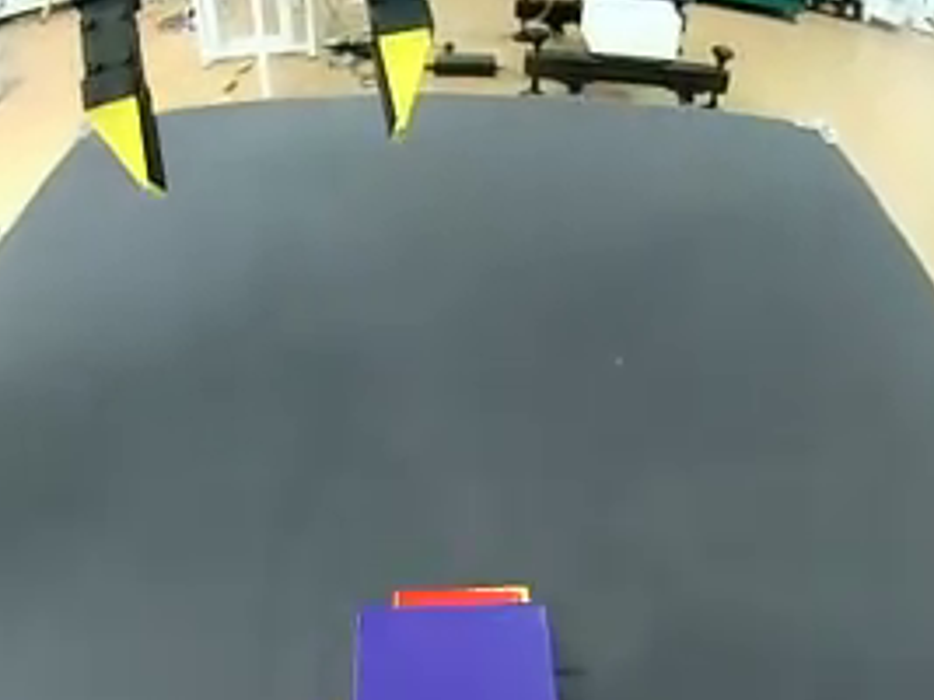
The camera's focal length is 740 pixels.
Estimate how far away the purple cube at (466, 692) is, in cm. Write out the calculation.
Real span: about 2.9 cm
Edges: (355, 690), (558, 694)
Span in the image = sqrt((558 - 355)^2 + (694 - 690)^2) = 203 px
Distance from the camera = focal length * real span / span in the image = 740 * 2.9 / 203 = 10.6 cm
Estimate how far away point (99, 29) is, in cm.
21.1
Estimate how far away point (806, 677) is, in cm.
27.5
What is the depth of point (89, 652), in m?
0.27
